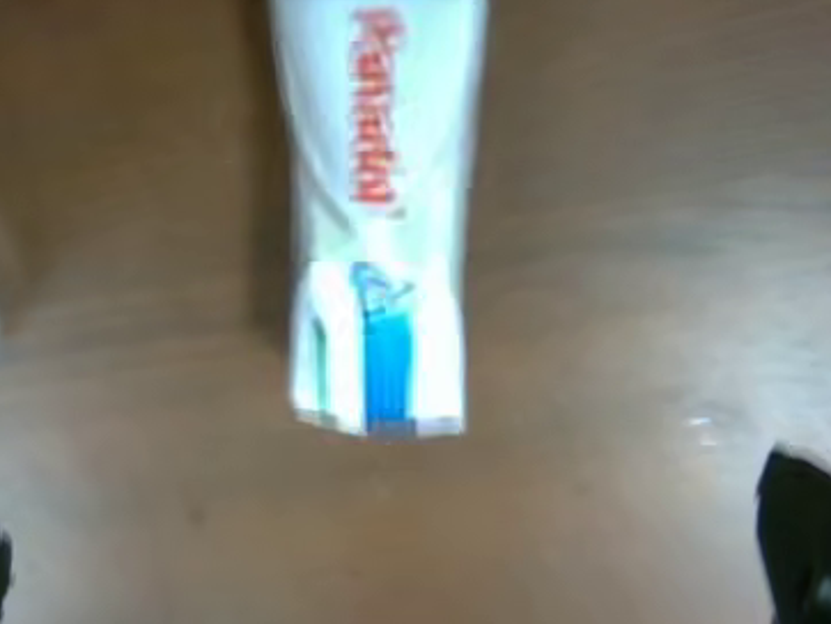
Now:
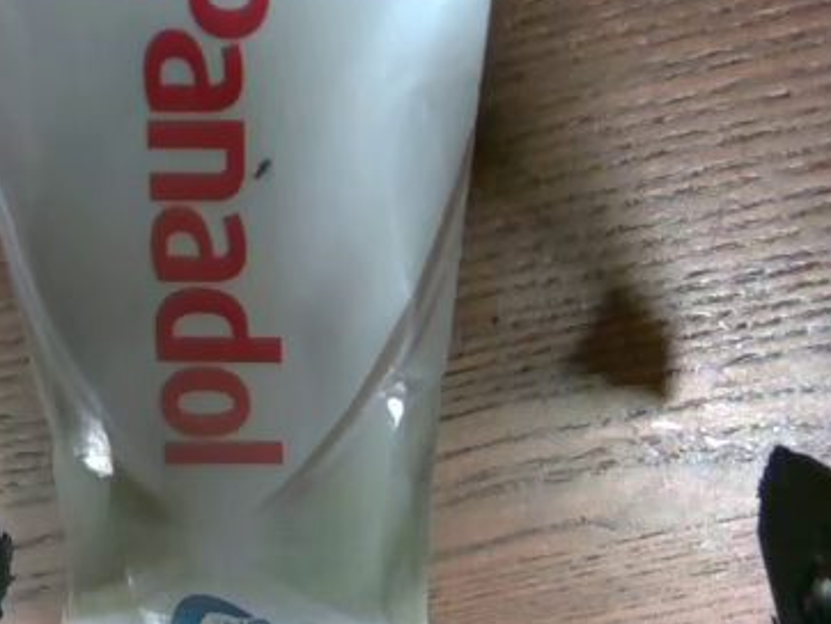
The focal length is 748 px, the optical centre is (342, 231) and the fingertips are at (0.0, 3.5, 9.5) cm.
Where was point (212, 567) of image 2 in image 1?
[366, 249]
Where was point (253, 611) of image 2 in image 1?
[381, 269]
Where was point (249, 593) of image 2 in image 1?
[379, 260]
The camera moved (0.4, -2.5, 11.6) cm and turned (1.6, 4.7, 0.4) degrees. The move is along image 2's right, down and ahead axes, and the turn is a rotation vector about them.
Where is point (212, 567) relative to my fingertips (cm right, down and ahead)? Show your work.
In image 1: (366, 249)
Lens distortion: small
With the camera's turn undone = (366, 249) rotated by (-1.6, -4.7, -0.4) degrees = (305, 270)
Parallax in y = 270 - 567 = -297 px
Pixels from centre = 270 - 231 = 39 px
Depth = (focal length × move down - pixels from centre × move ahead) / parallax = (748 × (-2.5) - 39 × 11.6) / (-297) = (-1870 - 452.4) / (-297) = -2322.4 / (-297) = 7.8 cm
Right of the camera = (x - centre x) × depth / focal length = (212 - 342) × 7.8 / 748 = -1.4 cm
Down from the camera = (y - centre y) × depth / focal length = (567 - 231) × 7.8 / 748 = 3.5 cm
Offset = (right, down, depth) - fingertips = (-1.4, 3.5, 7.8) - (0.0, 3.5, 9.5) = (-1.4, 0.0, -1.7) cm
Between the fingers? yes
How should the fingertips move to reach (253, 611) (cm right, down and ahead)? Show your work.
In image 1: (381, 269)
Lens distortion: small
With the camera's turn undone = (381, 269) rotated by (-1.6, -4.7, -0.4) degrees = (320, 290)
Parallax in y = 290 - 611 = -321 px
Pixels from centre = 290 - 231 = 59 px
Depth = (focal length × move down - pixels from centre × move ahead) / parallax = (748 × (-2.5) - 59 × 11.6) / (-321) = (-1870 - 684.4) / (-321) = -2554.4 / (-321) = 8.0 cm
Right of the camera = (x - centre x) × depth / focal length = (253 - 342) × 8.0 / 748 = -1.0 cm
Down from the camera = (y - centre y) × depth / focal length = (611 - 231) × 8.0 / 748 = 4.1 cm
Offset = (right, down, depth) - fingertips = (-1.0, 4.1, 8.0) - (0.0, 3.5, 9.5) = (-1.0, 0.6, -1.5) cm
Between the fingers? yes
